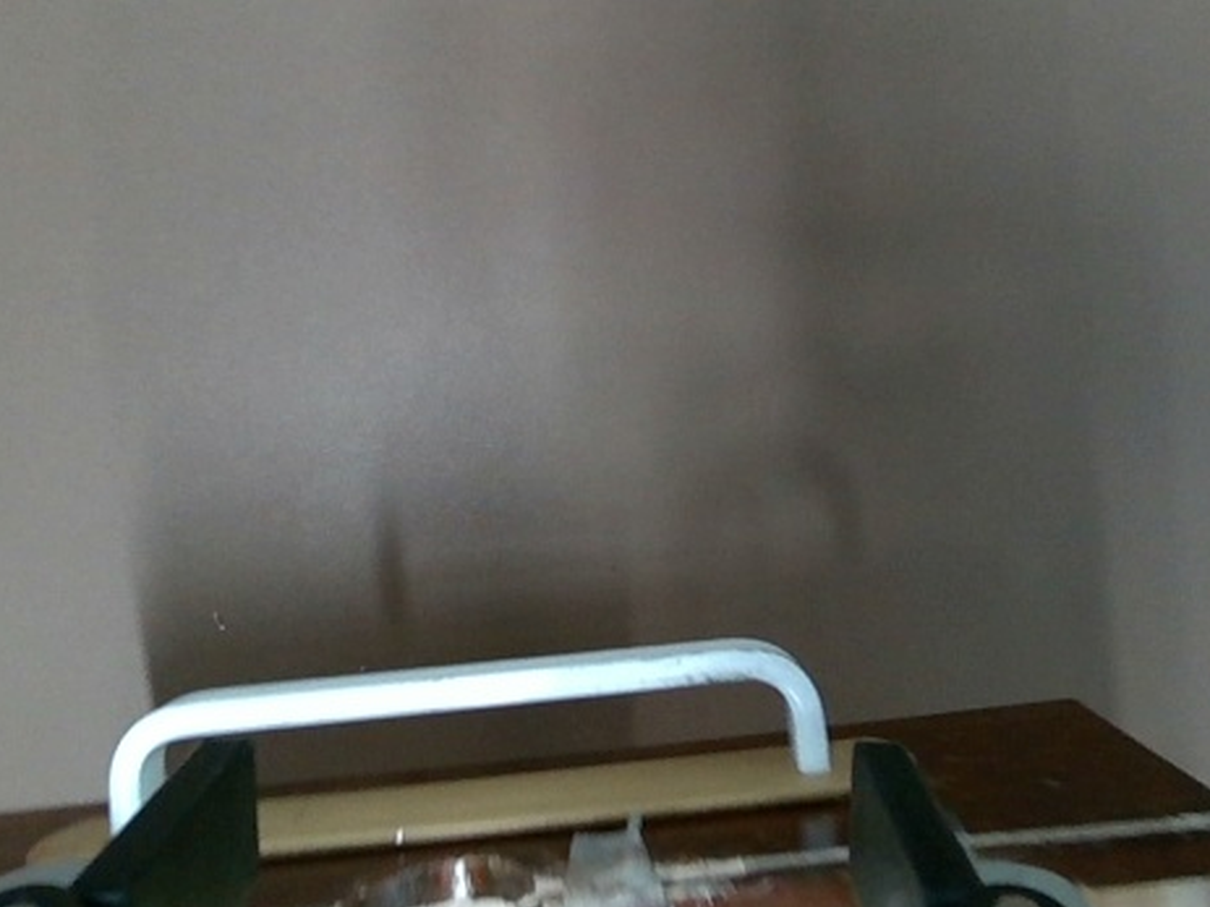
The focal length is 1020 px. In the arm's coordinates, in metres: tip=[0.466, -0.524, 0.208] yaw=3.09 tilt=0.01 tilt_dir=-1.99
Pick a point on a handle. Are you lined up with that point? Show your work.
Handle: pixel (620, 673)
Going straight down, the gripper lands at: (590, 510)
Offset right in the image ~ 0.011 m
Offset up in the image ~ -0.011 m
Image right, in the arm's axes = (cos(yaw), sin(yaw)) = (cos(3.09), sin(3.09)) = (-0.999, 0.052)
Image up, in the arm's axes = (-sin(yaw), cos(yaw)) = (-0.052, -0.999)
Move = offset right * image right + offset up * image up = 0.011 * (-0.999, 0.052) + (-0.011) * (-0.052, -0.999) = (-0.010, 0.012) m
Target = tip + move = (0.466, -0.524) + (-0.010, 0.012) = (0.456, -0.512) m
Distance to move = sqrt((-0.010)**2 + 0.012**2) = 0.016 m
Lined up (within 0.02 m)? 0.016 < 0.02, so yes
